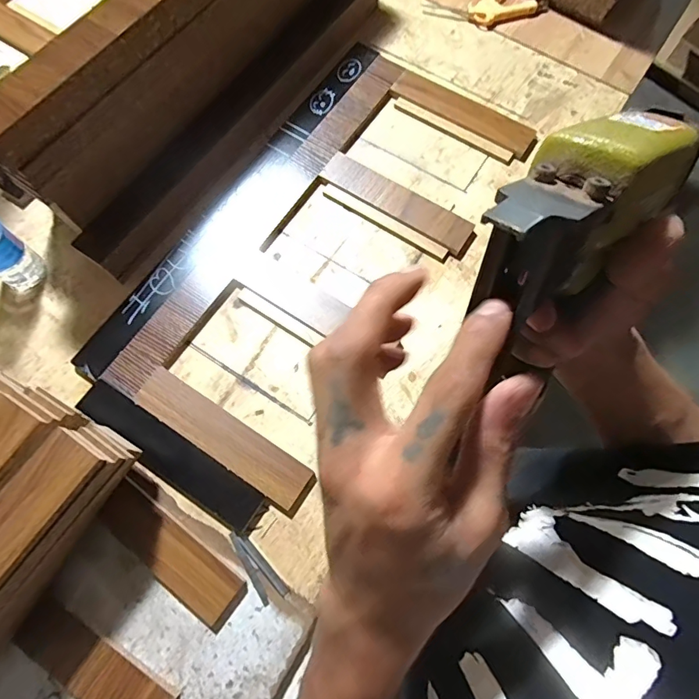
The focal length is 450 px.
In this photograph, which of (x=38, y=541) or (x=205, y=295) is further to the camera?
(x=205, y=295)

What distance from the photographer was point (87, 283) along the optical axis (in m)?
0.722

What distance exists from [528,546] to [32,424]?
0.508 m

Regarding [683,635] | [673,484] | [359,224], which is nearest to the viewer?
[683,635]

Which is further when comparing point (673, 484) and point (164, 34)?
point (164, 34)

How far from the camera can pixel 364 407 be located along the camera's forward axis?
0.558 feet

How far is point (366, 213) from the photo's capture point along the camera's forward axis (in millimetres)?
750

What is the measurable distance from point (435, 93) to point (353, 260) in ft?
1.256

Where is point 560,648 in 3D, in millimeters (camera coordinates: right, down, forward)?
(99, 140, 209)

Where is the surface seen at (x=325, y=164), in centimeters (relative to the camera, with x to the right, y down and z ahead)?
(-4.1, -31.7, 76.8)

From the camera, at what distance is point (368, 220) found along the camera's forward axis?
29.56 inches

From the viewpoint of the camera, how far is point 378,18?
0.903m

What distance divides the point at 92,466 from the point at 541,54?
1056mm

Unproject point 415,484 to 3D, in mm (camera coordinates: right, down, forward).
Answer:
(23, 47, 155)

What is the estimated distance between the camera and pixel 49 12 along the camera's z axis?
89.1cm

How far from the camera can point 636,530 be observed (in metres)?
0.224

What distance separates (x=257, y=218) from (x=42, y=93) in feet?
0.994

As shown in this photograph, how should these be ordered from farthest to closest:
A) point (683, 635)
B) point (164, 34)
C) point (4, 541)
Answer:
point (164, 34)
point (4, 541)
point (683, 635)

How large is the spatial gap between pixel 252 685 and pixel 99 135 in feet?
2.370

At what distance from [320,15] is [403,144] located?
31.6 centimetres

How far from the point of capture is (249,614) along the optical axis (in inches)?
22.07

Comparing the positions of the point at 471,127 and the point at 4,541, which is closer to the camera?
the point at 4,541

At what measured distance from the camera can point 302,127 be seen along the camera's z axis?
0.796m
